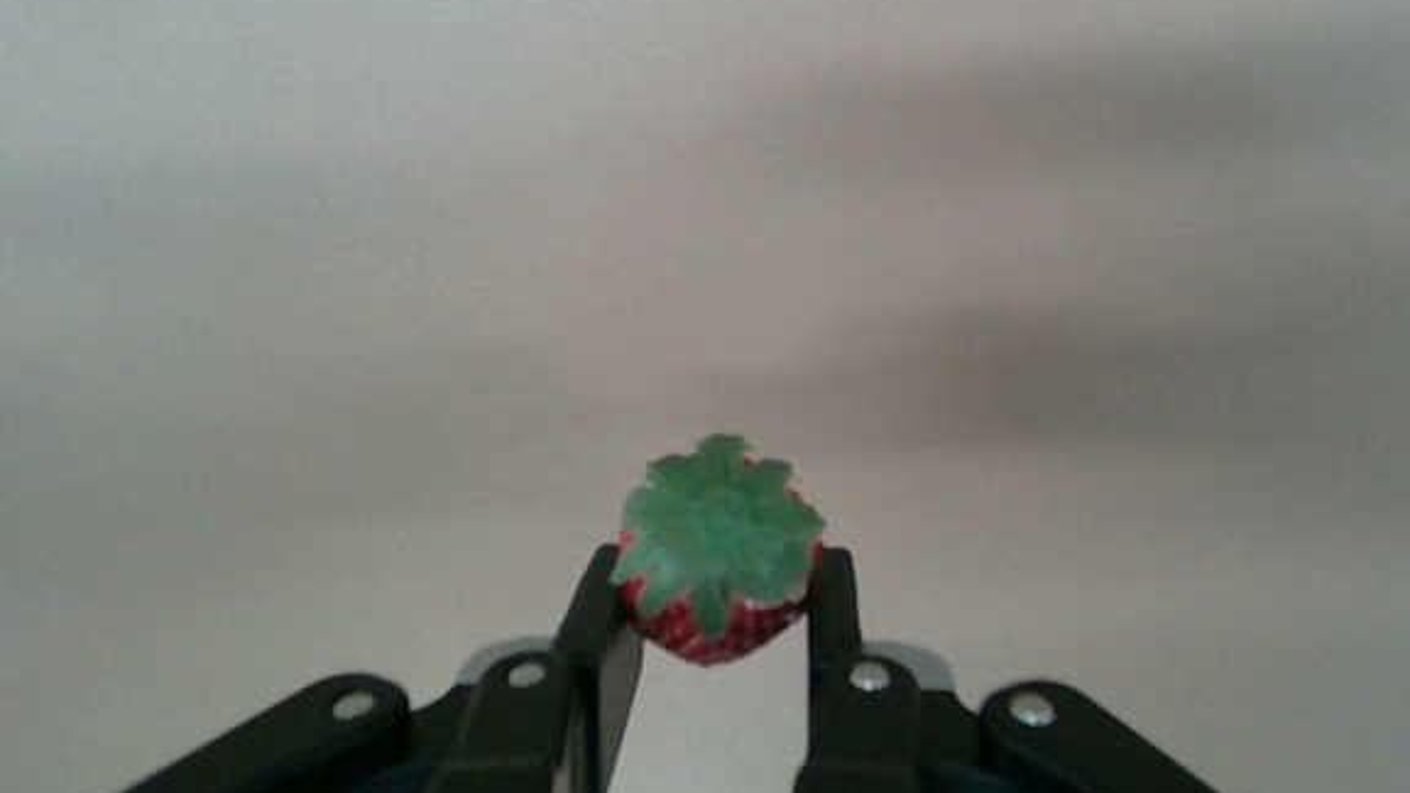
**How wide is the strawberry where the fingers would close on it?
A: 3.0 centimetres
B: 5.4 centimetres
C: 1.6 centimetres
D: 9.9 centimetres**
A

